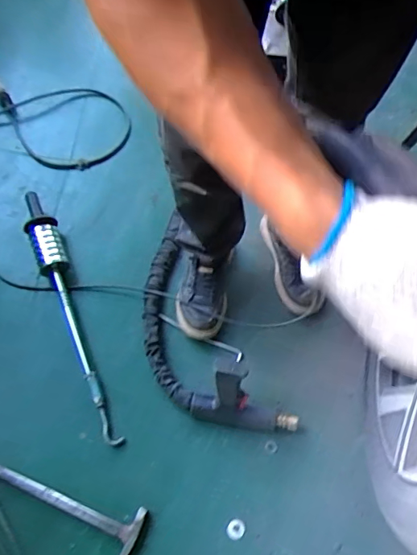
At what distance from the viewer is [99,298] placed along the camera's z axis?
1.075 metres

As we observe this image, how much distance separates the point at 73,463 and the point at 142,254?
503 mm

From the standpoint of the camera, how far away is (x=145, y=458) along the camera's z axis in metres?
0.916

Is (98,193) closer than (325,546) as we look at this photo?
No

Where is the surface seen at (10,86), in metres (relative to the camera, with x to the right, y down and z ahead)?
(-0.510, -0.493, 1.243)

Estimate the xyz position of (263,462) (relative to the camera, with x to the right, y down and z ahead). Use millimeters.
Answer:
(106, 356, 916)

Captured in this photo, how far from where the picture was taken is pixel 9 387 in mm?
1119

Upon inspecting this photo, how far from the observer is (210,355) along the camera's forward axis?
3.230 ft

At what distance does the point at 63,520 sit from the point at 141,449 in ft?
0.589

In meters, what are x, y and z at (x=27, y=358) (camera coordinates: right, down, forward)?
(-0.433, 0.194, 1.146)

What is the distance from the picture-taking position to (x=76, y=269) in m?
1.091

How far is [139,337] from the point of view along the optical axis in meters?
1.020

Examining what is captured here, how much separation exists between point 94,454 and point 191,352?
0.891ft

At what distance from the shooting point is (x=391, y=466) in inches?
28.32

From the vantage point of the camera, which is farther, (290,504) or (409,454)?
(290,504)

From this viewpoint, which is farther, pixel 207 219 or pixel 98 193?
pixel 98 193

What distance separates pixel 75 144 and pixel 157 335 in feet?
1.774

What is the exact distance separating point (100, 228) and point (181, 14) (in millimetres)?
932

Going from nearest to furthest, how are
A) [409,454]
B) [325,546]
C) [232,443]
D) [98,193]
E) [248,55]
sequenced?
[248,55], [409,454], [325,546], [232,443], [98,193]

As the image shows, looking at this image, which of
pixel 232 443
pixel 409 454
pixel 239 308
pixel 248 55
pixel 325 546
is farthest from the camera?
pixel 239 308

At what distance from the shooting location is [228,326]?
103.8cm

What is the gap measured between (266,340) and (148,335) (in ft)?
0.819

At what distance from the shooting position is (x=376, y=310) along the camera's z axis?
25.0cm
